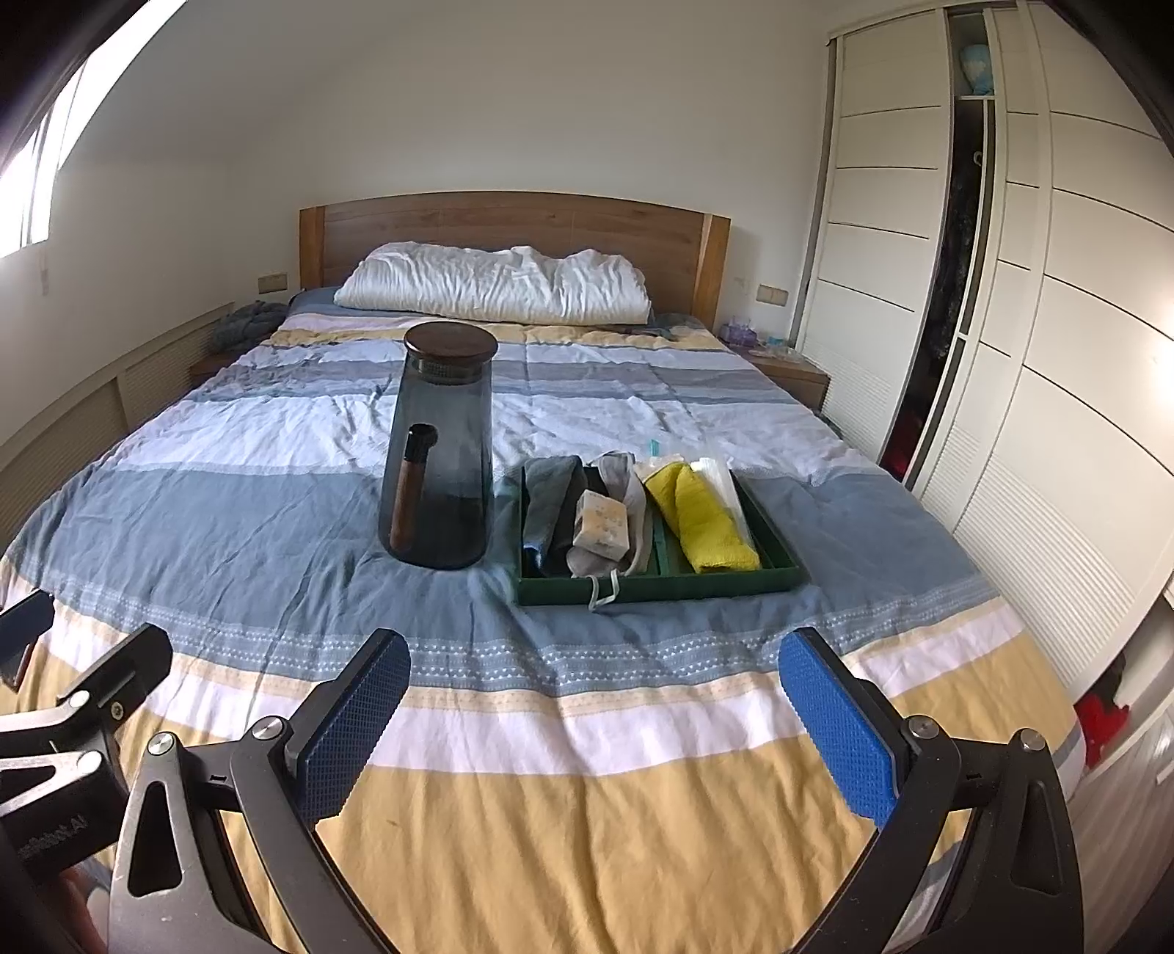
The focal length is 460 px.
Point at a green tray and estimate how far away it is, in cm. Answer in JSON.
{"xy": [670, 577], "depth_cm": 49.0}
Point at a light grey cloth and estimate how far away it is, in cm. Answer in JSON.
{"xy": [617, 468], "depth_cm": 63.9}
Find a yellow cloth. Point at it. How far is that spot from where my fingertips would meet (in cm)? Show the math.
Where the fingertips would meet: pixel (601, 630), depth ~ 12.9 cm
Yellow cloth: pixel (695, 514), depth ~ 56.2 cm
Forward = object depth - fingertip depth = 56.2 - 12.9 = 43.3 cm
Right of the fingertips ~ 11.9 cm
Down from the fingertips ~ -2.1 cm
Distance = sqrt(forward**2 + right**2 + down**2) = sqrt(43.3**2 + 11.9**2 + (-2.1)**2) = 45.0 cm
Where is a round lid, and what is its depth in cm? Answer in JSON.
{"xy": [446, 343], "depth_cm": 47.9}
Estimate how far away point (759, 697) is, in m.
0.397
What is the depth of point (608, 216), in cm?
166.8
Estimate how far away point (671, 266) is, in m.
1.818
